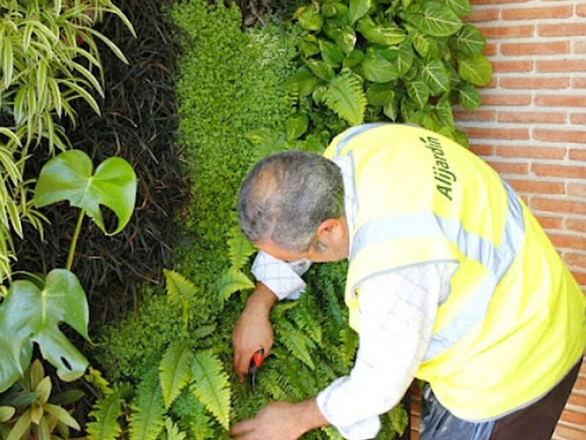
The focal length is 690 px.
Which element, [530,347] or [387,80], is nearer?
[530,347]

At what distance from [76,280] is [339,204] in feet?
2.15

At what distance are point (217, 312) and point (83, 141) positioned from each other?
0.72 metres

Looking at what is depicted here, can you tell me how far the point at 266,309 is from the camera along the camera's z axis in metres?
2.15

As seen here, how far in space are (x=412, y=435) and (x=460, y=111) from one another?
1.43 meters

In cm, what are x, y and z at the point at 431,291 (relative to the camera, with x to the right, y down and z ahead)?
(29, 15, 144)

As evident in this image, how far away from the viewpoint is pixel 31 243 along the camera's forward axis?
5.87ft

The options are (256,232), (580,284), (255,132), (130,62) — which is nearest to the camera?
(256,232)

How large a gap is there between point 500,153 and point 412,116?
1.64 feet

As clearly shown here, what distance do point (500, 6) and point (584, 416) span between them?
1.70m

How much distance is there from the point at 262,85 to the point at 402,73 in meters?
0.51

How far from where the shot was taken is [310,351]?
2.31 metres

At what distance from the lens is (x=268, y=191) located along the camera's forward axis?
58.4 inches

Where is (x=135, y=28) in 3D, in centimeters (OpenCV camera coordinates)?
(-44, -54, 195)

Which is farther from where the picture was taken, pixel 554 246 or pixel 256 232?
pixel 554 246

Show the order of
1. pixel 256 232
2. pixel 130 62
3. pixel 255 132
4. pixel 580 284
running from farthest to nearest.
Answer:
pixel 580 284, pixel 255 132, pixel 130 62, pixel 256 232

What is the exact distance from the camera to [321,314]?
241cm

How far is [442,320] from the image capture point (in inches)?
61.6

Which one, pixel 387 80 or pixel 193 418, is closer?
pixel 193 418

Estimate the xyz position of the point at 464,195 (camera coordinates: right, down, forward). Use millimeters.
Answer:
(382, -55, 1542)

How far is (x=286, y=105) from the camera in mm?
2383

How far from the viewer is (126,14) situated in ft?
6.27

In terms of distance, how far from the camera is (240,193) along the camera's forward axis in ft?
5.07
